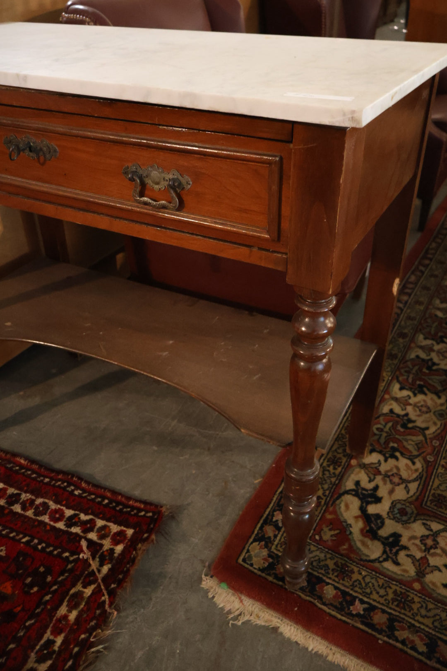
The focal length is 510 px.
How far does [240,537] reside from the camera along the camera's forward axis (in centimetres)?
104

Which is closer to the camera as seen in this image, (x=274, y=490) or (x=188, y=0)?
(x=274, y=490)

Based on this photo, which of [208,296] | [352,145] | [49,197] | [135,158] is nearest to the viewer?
[352,145]

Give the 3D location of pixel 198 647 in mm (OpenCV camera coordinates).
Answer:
(-42, 531, 868)

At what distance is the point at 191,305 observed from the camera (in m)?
1.19

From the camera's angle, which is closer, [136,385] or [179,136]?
[179,136]

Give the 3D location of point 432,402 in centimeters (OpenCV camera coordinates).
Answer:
(57, 18, 140)

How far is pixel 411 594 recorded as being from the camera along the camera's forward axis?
939 millimetres

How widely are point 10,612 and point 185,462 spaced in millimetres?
458

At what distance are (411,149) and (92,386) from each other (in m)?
1.02

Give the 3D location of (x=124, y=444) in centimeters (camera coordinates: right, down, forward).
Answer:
(-24, 27, 126)

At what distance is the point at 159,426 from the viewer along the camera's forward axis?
1.31 meters

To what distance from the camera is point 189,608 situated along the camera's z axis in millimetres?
923

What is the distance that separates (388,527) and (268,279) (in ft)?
2.04

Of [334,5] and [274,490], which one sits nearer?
[274,490]

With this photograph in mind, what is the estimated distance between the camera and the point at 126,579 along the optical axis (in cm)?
96

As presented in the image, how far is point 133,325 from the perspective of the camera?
3.73ft

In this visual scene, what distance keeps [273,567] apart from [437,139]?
1787 millimetres

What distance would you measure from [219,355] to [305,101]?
59 centimetres

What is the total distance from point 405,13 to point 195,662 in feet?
12.7

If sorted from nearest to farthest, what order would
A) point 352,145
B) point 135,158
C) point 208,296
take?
1. point 352,145
2. point 135,158
3. point 208,296

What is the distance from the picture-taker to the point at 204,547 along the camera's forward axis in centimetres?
102

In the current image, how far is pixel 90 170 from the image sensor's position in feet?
2.48
